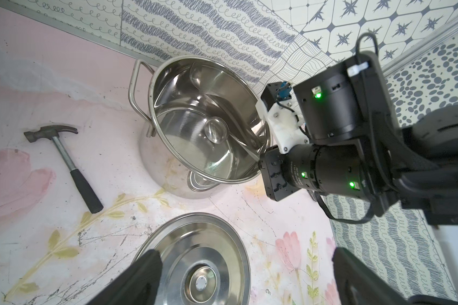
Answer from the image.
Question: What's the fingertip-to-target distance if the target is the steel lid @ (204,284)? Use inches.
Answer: 13.5 inches

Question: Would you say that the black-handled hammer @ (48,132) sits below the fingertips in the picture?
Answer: no

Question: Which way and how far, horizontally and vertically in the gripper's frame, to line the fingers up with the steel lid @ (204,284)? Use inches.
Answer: 3.4 inches to the left, 11.6 inches down

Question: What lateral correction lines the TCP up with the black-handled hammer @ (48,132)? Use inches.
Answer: 13.6 inches to the left

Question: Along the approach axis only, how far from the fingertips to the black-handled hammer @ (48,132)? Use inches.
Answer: 9.4 inches

